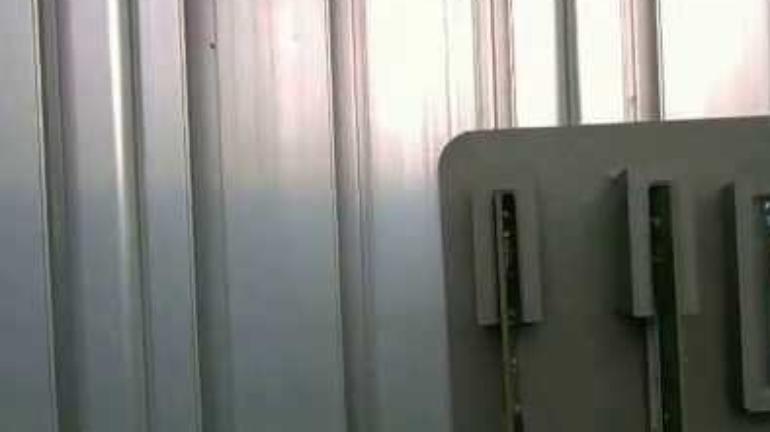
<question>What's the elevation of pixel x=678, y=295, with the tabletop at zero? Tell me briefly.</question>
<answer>It's 3.5 centimeters up.</answer>
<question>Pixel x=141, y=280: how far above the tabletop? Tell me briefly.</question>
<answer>Its height is 0.0 centimeters.</answer>
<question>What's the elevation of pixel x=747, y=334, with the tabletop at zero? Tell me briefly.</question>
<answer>It's 1.8 centimeters up.</answer>
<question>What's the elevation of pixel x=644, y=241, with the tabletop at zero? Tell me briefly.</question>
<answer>It's 2.9 centimeters up.</answer>
